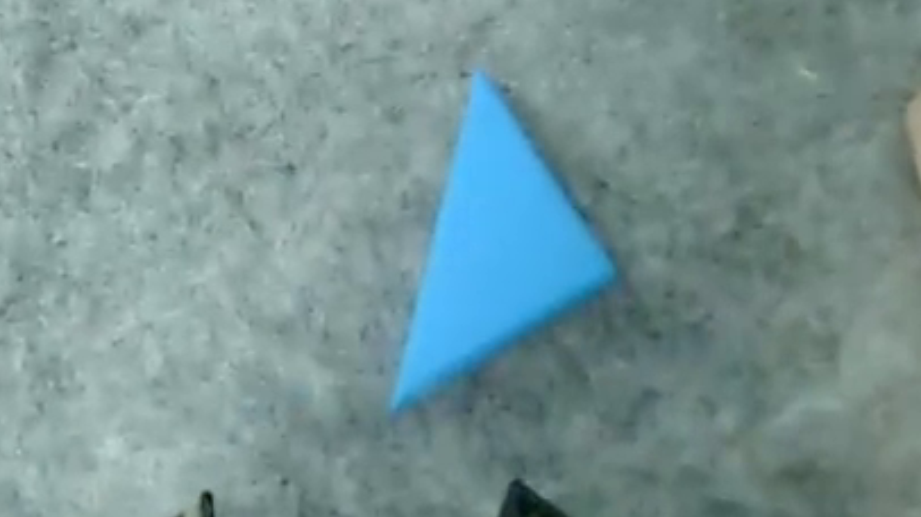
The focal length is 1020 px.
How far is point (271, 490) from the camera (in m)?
0.14
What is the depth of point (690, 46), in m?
0.14
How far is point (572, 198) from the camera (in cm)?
14.3
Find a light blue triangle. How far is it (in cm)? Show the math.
Pixel: (497, 255)
Edge pixels: (432, 239), (608, 284)
Size in pixels = sqrt((608 - 432)^2 + (284 - 239)^2) = 182 px
Physical size ≈ 2.4 cm
Depth = focal length * physical size / size in pixels = 1020 * 2.4 / 182 = 13.5 cm
